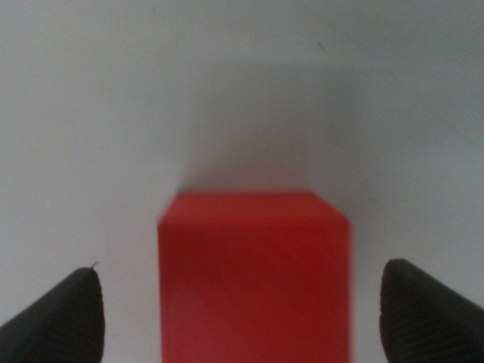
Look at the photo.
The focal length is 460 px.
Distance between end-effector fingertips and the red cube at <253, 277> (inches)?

Roughly 0.2 inches.

